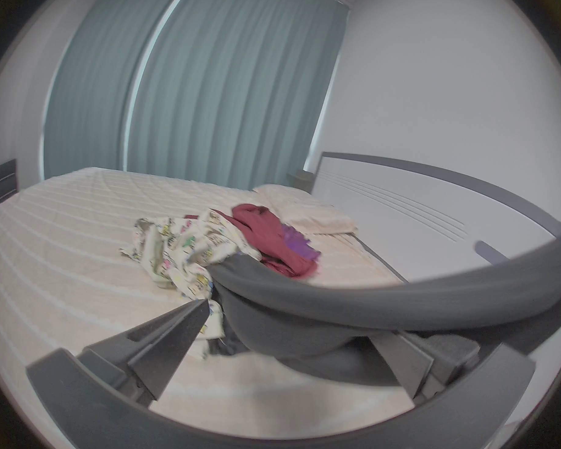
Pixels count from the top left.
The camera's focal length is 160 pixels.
The range from the camera to pixel (318, 261) is 540 millimeters.
The Euclidean distance from pixel (276, 107) to pixel (354, 95) measures 712 millimeters.
The range from the camera to pixel (319, 135) is 1377 millimeters.
Relative to the camera, pixel (265, 256) sits at a depth of 402 millimeters.
Straight-line distance, pixel (406, 268) to pixel (318, 261): 355 millimeters.
The camera is separated from pixel (276, 107) by 1273 millimeters.
Measured in 3D, the distance from pixel (293, 143) to pixel (265, 256) is 1418 millimeters.
When pixel (354, 95) and pixel (293, 143) are compared by distance to the camera, the closer is pixel (354, 95).
